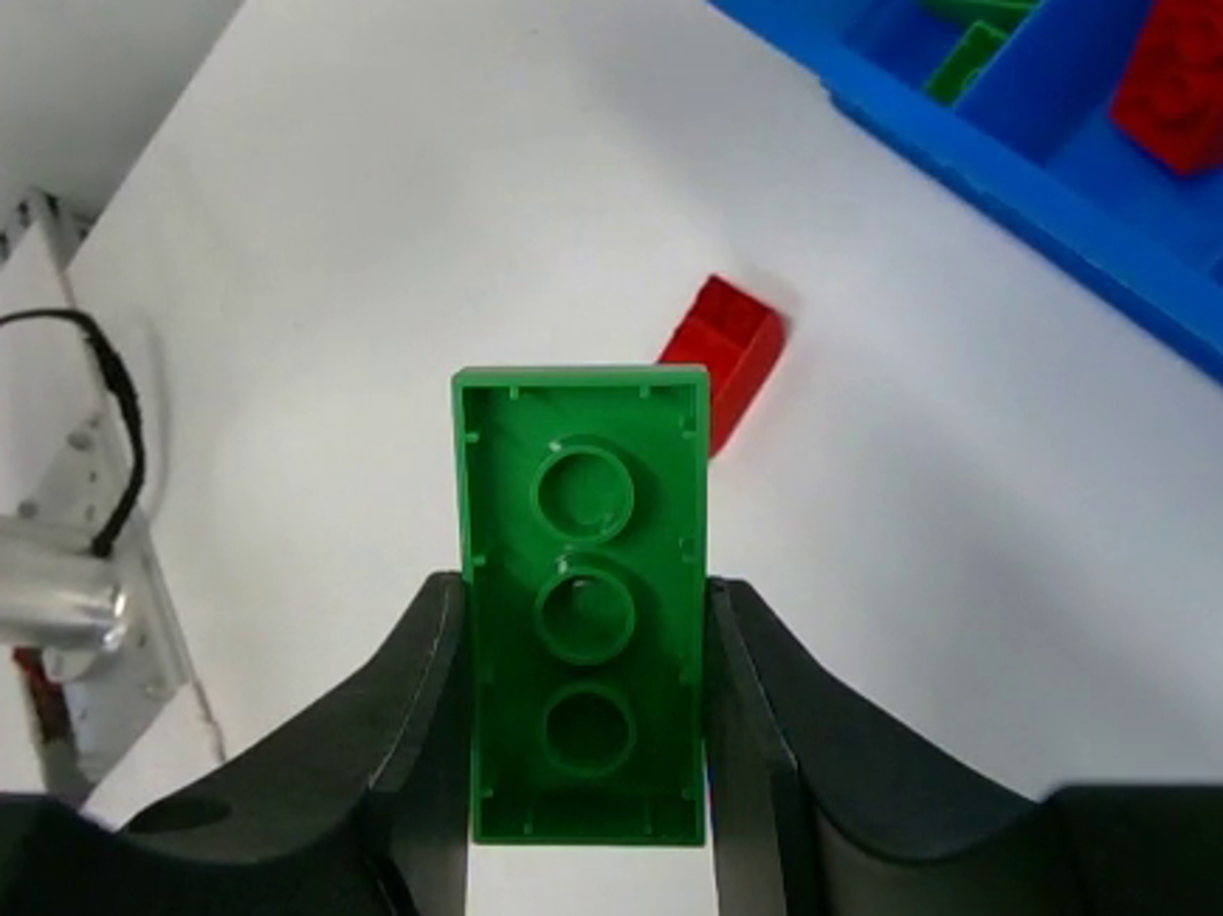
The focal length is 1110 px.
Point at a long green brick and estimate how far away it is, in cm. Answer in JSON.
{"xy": [584, 542], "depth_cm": 13.8}
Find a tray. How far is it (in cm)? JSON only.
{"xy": [1049, 218], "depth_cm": 25.0}
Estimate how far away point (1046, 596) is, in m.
0.313
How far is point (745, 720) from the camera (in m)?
0.104
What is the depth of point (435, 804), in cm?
10.3
